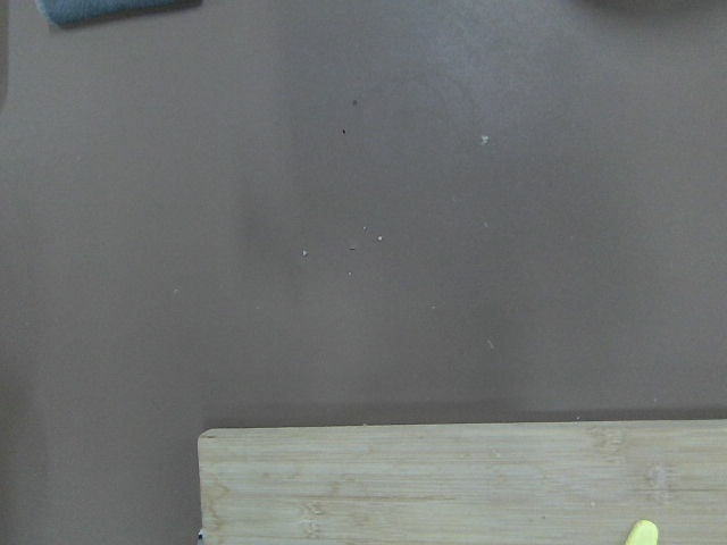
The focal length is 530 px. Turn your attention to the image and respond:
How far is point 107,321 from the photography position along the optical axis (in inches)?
14.56

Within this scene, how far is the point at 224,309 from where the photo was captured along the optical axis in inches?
13.92

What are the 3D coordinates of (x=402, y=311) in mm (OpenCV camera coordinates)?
(24, 26, 331)

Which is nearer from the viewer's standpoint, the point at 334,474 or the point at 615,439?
the point at 615,439

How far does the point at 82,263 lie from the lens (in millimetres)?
375

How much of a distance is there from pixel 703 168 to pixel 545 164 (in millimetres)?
87

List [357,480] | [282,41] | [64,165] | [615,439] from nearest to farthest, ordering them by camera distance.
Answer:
[615,439]
[357,480]
[282,41]
[64,165]

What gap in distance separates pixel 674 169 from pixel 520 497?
209 millimetres

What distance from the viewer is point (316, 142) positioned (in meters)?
0.346

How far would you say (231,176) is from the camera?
14.02 inches

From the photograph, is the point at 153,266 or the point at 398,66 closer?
the point at 398,66

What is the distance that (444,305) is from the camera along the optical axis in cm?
32.6

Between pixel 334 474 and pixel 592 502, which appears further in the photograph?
pixel 334 474

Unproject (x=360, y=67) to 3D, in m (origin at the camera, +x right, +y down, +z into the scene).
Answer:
(-0.003, -0.132, 0.342)

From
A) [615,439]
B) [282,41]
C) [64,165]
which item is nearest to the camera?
[615,439]

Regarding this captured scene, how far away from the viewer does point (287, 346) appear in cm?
34.4

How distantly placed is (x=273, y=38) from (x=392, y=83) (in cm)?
8.9

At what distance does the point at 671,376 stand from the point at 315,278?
0.219 metres

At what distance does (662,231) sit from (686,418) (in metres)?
0.108

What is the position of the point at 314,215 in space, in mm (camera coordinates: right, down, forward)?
(-33, -36, 344)

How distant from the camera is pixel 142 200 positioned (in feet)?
1.207

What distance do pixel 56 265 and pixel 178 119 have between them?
13.9cm

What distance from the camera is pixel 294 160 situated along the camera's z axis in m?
0.348
